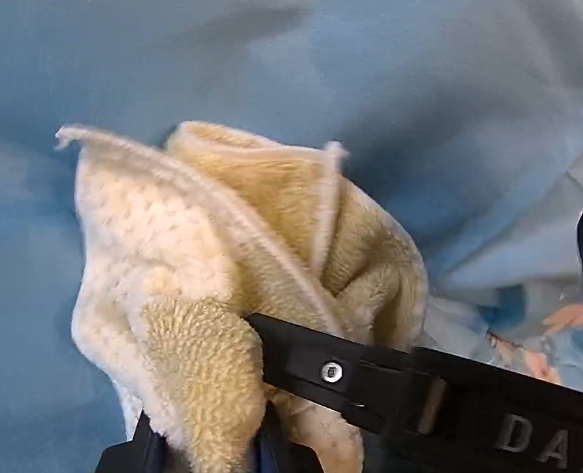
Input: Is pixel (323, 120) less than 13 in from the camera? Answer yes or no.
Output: yes
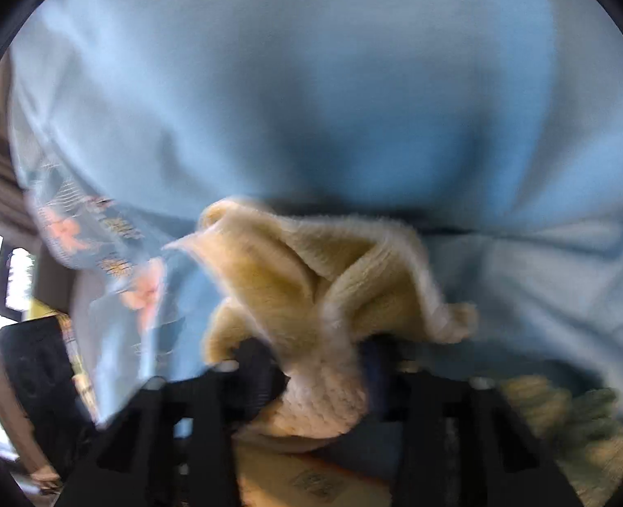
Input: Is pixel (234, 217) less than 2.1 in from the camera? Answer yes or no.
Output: no
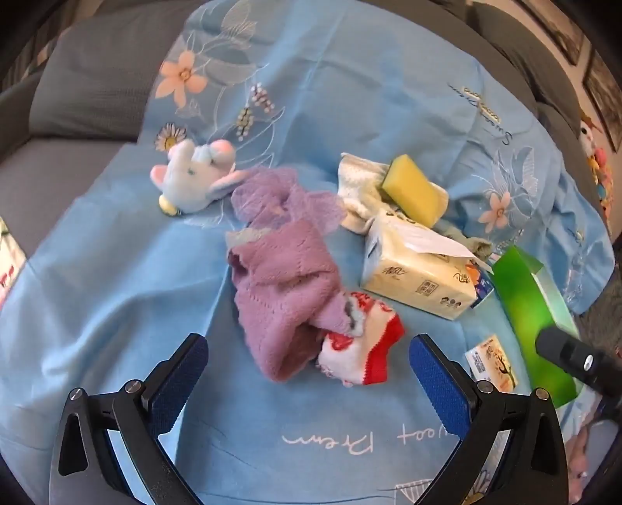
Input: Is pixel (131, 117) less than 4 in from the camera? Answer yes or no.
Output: no
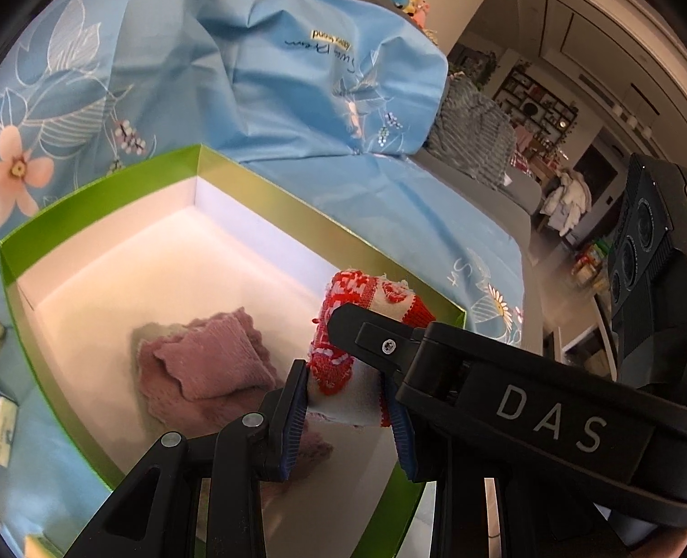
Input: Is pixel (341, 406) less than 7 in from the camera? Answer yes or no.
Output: yes
